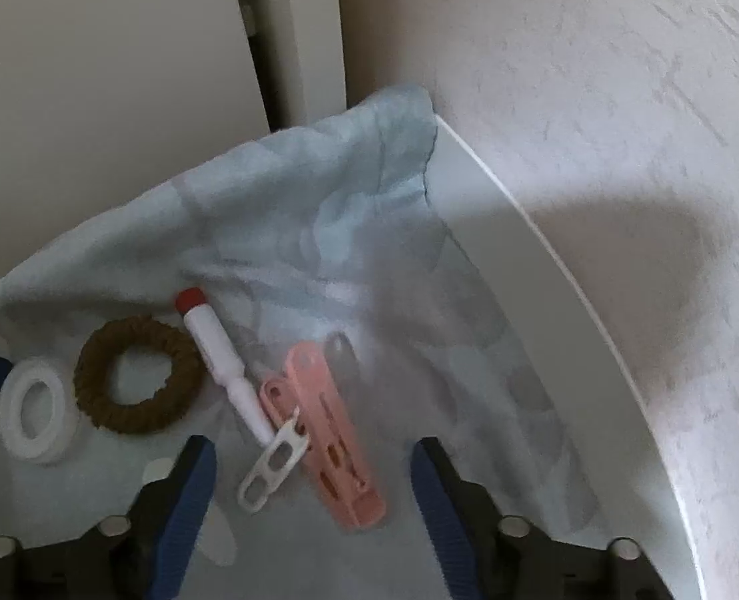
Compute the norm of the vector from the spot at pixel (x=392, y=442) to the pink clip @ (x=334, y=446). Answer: 0.018 m
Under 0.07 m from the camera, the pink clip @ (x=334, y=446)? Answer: no
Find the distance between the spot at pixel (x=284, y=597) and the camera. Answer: 0.092 m
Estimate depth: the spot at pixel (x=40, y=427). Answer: 0.109 m
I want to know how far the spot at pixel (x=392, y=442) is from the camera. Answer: 0.118 m
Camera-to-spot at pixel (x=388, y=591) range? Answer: 0.093 m
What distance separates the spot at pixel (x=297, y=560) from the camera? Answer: 0.098 m
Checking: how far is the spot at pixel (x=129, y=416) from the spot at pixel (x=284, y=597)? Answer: 0.075 m
